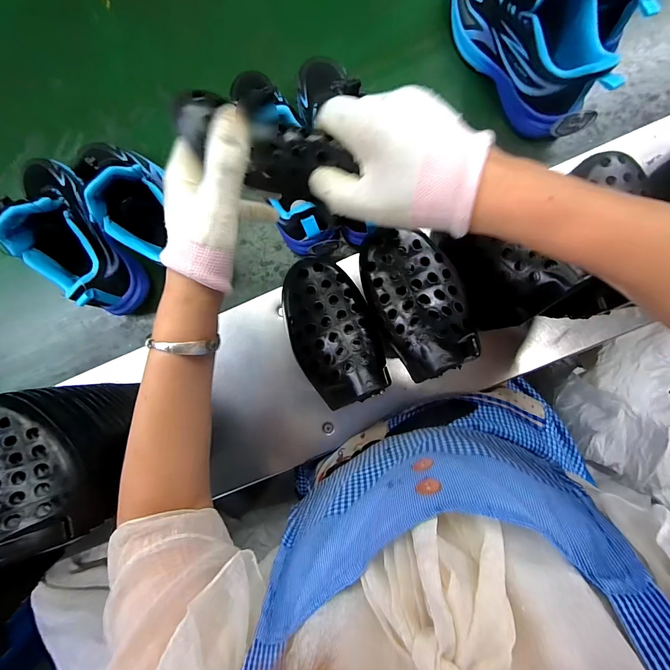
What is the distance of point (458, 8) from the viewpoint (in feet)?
1.54

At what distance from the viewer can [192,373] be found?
288mm

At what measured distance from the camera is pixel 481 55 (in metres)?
0.47

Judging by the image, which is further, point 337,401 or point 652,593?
point 337,401

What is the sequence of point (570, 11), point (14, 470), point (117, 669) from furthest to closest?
point (570, 11) → point (14, 470) → point (117, 669)

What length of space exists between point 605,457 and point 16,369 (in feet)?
3.02

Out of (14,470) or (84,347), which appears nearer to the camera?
(14,470)

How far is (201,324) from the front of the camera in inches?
10.65

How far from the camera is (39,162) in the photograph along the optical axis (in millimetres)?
489

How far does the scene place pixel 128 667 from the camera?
20.8cm

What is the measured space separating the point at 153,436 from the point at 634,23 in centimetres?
78.9

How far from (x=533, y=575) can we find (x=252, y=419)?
15.34 inches

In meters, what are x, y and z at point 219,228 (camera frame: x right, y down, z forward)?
(-0.079, -0.073, 0.239)

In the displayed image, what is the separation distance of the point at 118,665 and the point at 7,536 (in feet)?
0.49

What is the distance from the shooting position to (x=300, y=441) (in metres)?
0.50

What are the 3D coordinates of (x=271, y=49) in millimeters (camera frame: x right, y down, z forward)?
(-99, -445, 543)

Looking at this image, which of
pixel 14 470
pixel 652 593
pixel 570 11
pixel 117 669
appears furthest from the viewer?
pixel 570 11

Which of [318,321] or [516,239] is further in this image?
[318,321]

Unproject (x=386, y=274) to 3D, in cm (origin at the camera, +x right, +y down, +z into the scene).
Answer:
(4.5, -5.4, 30.9)

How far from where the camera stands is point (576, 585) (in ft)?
0.57

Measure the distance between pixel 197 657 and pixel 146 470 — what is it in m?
0.13

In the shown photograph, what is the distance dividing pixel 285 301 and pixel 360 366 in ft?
0.33

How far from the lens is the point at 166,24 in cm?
54.6
